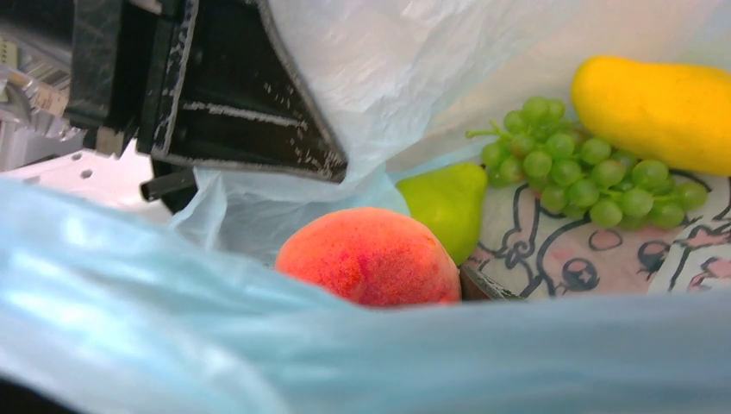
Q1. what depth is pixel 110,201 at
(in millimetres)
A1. About 223 mm from the camera.

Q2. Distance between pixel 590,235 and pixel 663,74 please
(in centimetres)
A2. About 11.4 cm apart.

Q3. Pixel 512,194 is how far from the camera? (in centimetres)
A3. Close to 29.7 cm.

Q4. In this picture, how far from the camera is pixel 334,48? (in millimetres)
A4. I'd estimate 151 mm.

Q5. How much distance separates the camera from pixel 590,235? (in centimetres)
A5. That's 26.9 cm.

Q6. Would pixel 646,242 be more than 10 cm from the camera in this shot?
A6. yes

